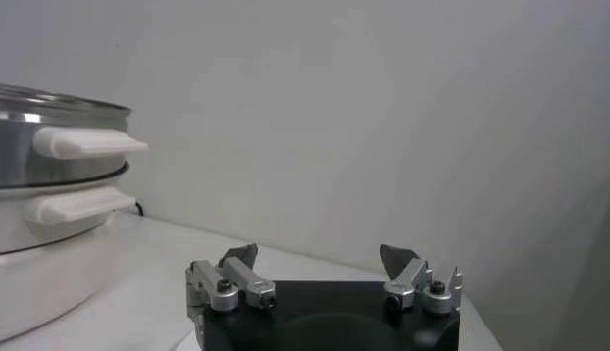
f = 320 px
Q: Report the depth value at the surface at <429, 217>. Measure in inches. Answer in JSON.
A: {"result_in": 21.5}
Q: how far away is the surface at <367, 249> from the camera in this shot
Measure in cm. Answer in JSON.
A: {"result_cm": 57.5}
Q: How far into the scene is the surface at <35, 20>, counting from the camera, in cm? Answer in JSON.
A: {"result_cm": 63.7}
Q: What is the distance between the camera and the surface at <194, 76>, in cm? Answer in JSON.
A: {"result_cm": 59.4}
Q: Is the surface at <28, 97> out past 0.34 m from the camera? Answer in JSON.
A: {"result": false}
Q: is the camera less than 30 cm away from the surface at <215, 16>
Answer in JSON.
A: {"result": false}
